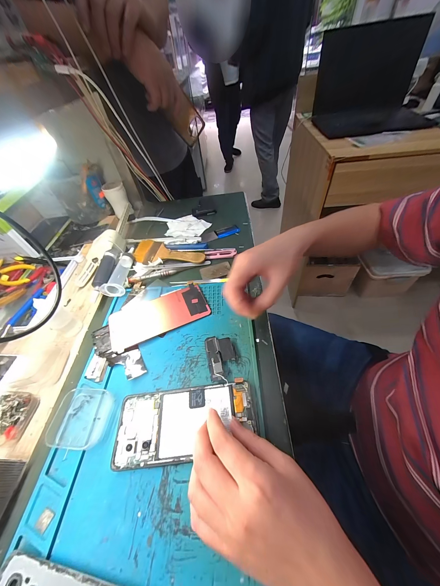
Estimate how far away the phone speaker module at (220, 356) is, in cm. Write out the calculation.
Edge pixels: (216, 337), (225, 381)
Real span ≈ 6.2 cm
Span in pixels = √((225 - 216)² + (381 - 337)²) = 45 px
Focal length ≈ 210 px
Distance from the camera = focal length × real span / span in pixels = 210 × 6.2 / 45 = 28.9 cm
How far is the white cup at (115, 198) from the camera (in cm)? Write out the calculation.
Edge pixels: (106, 183), (120, 219)
Real span ≈ 10.5 cm
Span in pixels = √((120 - 106)² + (219 - 183)²) = 39 px
Distance from the camera = focal length × real span / span in pixels = 210 × 10.5 / 39 = 56.5 cm
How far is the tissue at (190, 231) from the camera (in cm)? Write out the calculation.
Edge pixels: (167, 226), (211, 224)
Real span ≈ 10.8 cm
Span in pixels = √((211 - 167)² + (226 - 224)²) = 44 px
Distance from the camera = focal length × real span / span in pixels = 210 × 10.8 / 44 = 51.5 cm
